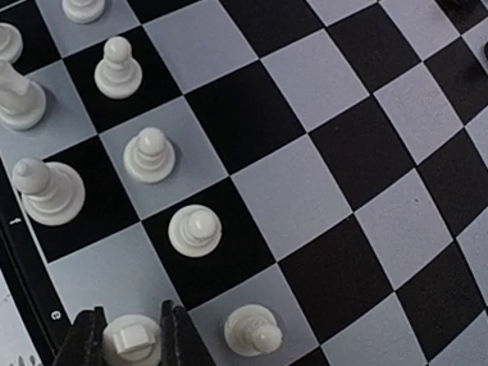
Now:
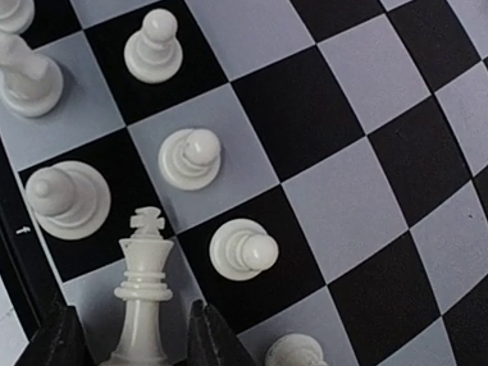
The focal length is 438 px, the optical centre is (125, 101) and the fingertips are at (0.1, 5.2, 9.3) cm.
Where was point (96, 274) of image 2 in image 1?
[75, 255]
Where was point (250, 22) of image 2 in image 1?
[201, 44]
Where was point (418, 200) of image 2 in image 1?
[361, 187]
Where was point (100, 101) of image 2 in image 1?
[76, 115]
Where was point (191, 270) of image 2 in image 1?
[155, 250]
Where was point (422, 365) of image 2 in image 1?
[378, 335]
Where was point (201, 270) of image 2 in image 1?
[163, 250]
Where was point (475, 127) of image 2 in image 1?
[416, 121]
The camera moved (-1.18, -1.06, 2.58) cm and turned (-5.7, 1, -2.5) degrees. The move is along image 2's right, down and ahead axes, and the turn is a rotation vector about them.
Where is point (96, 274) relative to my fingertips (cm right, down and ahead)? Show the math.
Same point in image 1: (75, 255)
Lens distortion: significant, but it mostly cancels in the depth
Without the rotation = (75, 255) rotated by (5.7, -1, 2.5) degrees = (63, 205)
Disparity in y = 205 - 274 = -69 px
Pixels from centre = 205 - 101 = 104 px
Depth = (focal length × move down - pixels from centre × move ahead) / disparity = (438 × (-1.06) - 104 × 2.58) / (-69) = (-464.28 - 268.32) / (-69) = -732.6 / (-69) = 10.6 cm
Right of the camera ≈ -0.7 cm
Down from the camera ≈ 4.4 cm
From the fingertips = (right, down, depth) - fingertips = (-0.7, 4.4, 10.6) - (0.1, 5.2, 9.3) = (-0.8, -0.8, 1.3) cm
Between the fingers? maybe
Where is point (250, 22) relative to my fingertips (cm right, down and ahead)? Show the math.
Same point in image 1: (201, 44)
Lens distortion: too large to triangulate
Estimated depth ≈ 12.6 cm
Right of the camera ≈ 3.7 cm
Down from the camera ≈ -2.4 cm
From the fingertips = (right, down, depth) - fingertips = (3.7, -2.4, 12.6) - (0.1, 5.2, 9.3) = (3.6, -7.6, 3.3) cm
Between the fingers? no
